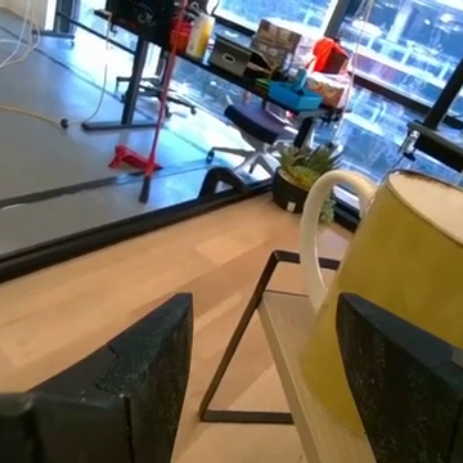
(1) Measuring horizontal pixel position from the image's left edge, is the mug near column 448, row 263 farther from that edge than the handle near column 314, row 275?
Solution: Yes
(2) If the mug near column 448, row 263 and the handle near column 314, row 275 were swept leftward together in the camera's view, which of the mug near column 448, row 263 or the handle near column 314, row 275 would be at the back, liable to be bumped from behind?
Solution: The mug
